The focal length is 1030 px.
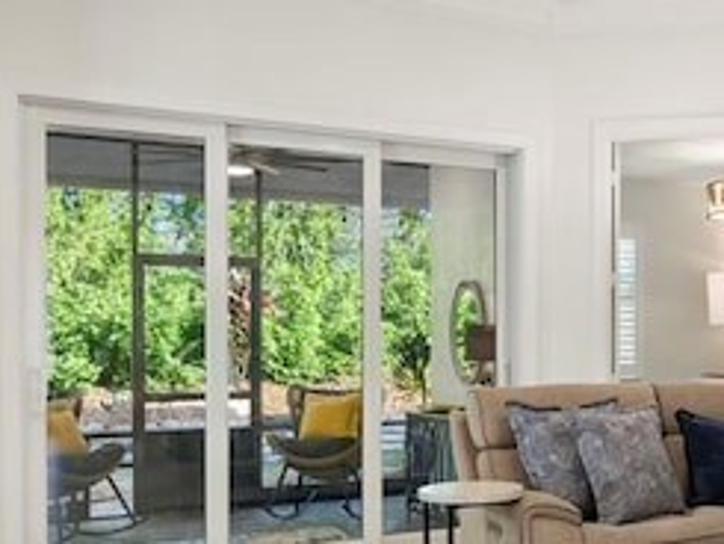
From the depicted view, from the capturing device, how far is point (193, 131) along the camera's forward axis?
17.8 ft

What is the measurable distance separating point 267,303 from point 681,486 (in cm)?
234

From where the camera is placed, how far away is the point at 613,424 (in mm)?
4043

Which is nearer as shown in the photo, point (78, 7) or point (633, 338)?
point (78, 7)

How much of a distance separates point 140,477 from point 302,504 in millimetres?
843

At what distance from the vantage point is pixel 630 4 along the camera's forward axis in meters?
5.62

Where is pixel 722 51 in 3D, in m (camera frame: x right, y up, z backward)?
(2.03, 1.25, -5.65)

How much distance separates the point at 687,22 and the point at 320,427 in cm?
303

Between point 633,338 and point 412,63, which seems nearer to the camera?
point 412,63

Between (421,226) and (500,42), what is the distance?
1.14 metres

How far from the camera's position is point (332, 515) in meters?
5.64

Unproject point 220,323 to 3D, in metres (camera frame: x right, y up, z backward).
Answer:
(-0.67, -0.27, -5.34)

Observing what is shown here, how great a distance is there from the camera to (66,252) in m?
5.22

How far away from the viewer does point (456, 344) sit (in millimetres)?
5871

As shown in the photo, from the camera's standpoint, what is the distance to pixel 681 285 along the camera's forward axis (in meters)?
8.49

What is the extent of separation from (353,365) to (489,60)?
6.14ft

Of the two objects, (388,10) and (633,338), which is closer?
(388,10)

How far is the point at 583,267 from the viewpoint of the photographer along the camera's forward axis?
5.85 metres

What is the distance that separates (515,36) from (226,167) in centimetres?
181

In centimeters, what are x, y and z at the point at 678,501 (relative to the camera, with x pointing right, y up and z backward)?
(125, -92, -392)

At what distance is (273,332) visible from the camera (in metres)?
5.49
